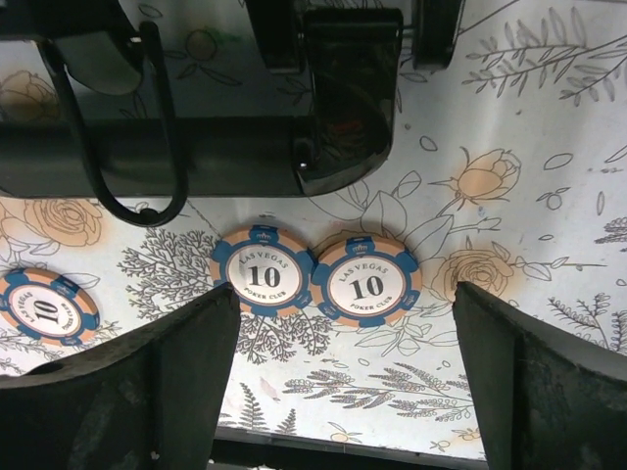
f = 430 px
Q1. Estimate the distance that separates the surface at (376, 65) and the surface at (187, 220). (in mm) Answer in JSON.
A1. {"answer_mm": 93}

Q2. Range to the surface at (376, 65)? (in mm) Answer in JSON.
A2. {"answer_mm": 80}

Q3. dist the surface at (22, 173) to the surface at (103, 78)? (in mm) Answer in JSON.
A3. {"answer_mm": 40}

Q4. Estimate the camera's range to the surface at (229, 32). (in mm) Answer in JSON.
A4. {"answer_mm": 115}

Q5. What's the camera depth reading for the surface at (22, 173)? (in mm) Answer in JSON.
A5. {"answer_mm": 121}

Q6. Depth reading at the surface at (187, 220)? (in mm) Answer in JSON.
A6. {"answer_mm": 150}

